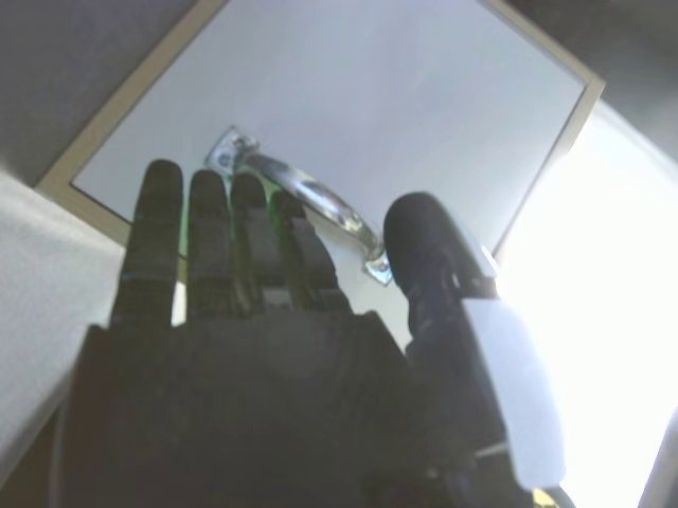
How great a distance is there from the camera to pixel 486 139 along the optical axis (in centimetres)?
23.4

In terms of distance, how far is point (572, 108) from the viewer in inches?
9.68

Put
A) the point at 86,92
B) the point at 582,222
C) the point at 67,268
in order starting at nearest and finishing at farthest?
the point at 86,92 < the point at 67,268 < the point at 582,222

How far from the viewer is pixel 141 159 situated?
0.638 feet

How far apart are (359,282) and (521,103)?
0.586 ft

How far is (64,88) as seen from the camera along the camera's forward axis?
163 millimetres

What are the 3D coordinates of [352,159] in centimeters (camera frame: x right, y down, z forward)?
(0.7, -7.3, 21.8)

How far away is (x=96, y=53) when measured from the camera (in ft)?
0.55

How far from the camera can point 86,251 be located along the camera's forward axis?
26.1cm

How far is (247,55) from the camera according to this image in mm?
210

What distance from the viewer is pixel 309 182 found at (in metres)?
0.19

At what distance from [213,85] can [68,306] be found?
224 mm

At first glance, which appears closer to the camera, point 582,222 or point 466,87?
point 466,87

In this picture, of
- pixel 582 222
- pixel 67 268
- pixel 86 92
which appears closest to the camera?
pixel 86 92

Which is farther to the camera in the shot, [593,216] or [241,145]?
[593,216]

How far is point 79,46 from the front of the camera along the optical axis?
156 mm

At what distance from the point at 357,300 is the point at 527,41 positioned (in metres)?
0.24

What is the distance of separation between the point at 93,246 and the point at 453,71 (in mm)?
307

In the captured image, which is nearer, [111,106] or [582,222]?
[111,106]

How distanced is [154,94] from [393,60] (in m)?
0.16

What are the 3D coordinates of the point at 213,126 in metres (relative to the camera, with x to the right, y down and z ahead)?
(-0.078, -0.089, 0.204)

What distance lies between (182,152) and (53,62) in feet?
0.23

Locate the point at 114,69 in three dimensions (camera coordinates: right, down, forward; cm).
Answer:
(-12.9, -11.7, 18.4)
